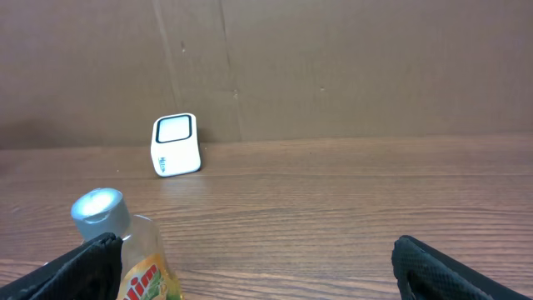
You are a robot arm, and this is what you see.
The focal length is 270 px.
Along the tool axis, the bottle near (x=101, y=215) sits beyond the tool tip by 0.066 meters.
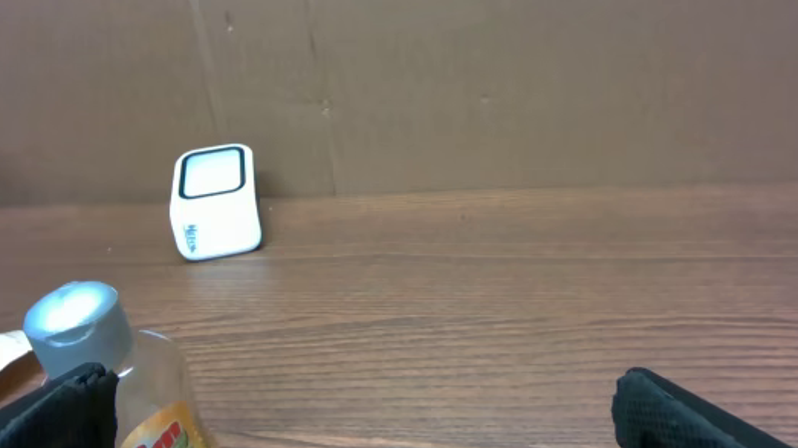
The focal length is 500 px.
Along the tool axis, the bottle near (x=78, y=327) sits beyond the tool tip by 0.067 meters.
